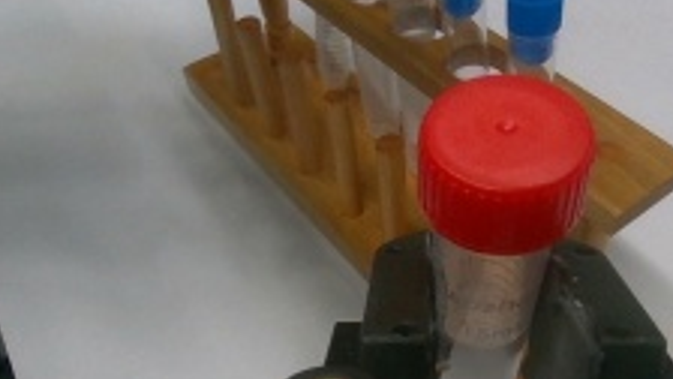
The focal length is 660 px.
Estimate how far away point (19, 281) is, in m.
0.27
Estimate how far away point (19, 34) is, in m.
0.38
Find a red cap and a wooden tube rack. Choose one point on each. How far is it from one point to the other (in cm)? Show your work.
Red cap: at (506, 127), depth ≈ 6.5 cm
Wooden tube rack: at (295, 124), depth ≈ 26.3 cm
Gap across the image ≈ 7.1 cm
Depth gap = 26.3 - 6.5 = 19.8 cm
Distance = √(gap across the image² + depth gap²) = √(7.1² + 19.8²) = 21.0 cm
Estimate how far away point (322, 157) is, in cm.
28.3
